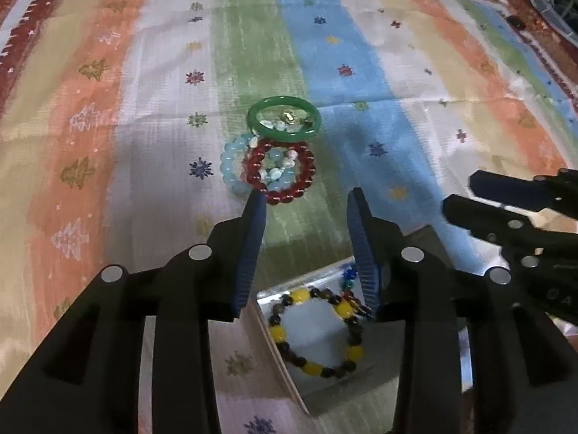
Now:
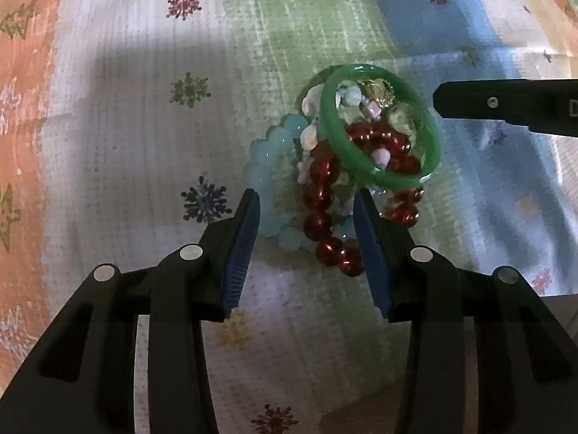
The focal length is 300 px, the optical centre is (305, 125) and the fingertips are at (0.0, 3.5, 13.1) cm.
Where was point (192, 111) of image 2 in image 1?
[198, 130]
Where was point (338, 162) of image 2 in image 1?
[265, 161]
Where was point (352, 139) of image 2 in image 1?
[274, 146]
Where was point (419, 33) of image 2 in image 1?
[328, 94]
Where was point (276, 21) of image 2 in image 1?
[242, 89]
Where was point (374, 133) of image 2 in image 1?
[287, 142]
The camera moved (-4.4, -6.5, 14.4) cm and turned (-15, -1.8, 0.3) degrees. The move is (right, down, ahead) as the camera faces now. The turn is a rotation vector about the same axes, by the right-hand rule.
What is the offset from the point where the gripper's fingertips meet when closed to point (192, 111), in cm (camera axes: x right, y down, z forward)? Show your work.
Same point in image 1: (198, 130)
Lens distortion: small
Without the rotation = (198, 130) rotated by (15, 1.8, -0.3) degrees = (205, 51)
Parallax in y = 51 - 111 = -60 px
Pixels from centre = 51 - 125 = -74 px
Depth = (focal length * move down - pixels from centre * move ahead) / parallax = (300 * (-6.5) - (-74) * 14.4) / (-60) = (-1950 - (-1065.6)) / (-60) = -884.4 / (-60) = 14.7 cm
Right of the camera: about -5.8 cm
Down from the camera: about -0.7 cm
From the fingertips = (right, down, depth) - fingertips = (-5.8, -0.7, 14.7) - (0.0, 3.5, 13.1) = (-5.8, -4.2, 1.6) cm
Would the fingertips close on that exact spot? no
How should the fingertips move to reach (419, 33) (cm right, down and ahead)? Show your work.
Same point in image 1: (328, 94)
Lens distortion: too large to triangulate
Depth: about 19.3 cm
Right of the camera: about 8.0 cm
Down from the camera: about -6.4 cm
From the fingertips = (right, down, depth) - fingertips = (8.0, -6.4, 19.3) - (0.0, 3.5, 13.1) = (8.0, -9.9, 6.2) cm
Would the fingertips close on that exact spot? no
